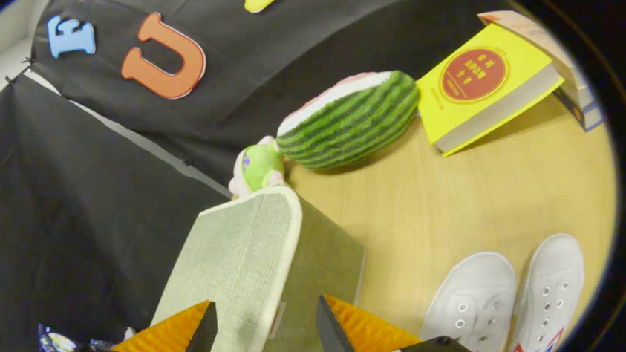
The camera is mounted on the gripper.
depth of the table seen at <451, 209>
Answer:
27.7cm.
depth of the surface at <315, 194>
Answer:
48.7cm.
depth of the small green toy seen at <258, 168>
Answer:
52.1cm.
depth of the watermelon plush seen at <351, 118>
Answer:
36.0cm.
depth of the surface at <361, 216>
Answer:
37.8cm.
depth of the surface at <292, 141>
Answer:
42.2cm.
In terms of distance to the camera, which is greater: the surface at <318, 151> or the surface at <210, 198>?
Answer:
The surface at <210, 198>.
